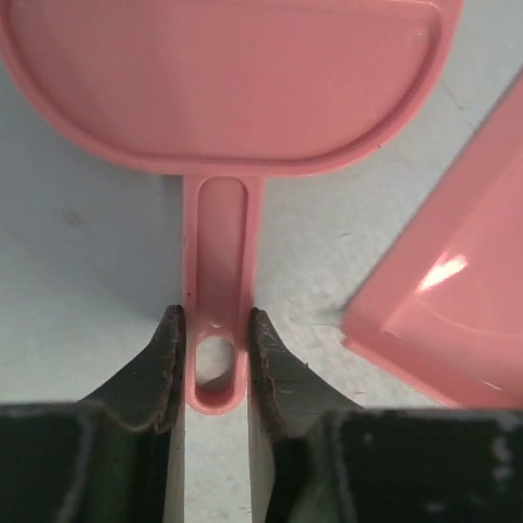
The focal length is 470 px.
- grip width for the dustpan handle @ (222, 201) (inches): 0.8
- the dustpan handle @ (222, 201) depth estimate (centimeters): 13.5
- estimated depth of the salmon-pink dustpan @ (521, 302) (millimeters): 164
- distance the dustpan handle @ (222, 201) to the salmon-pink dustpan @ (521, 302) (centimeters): 11.4
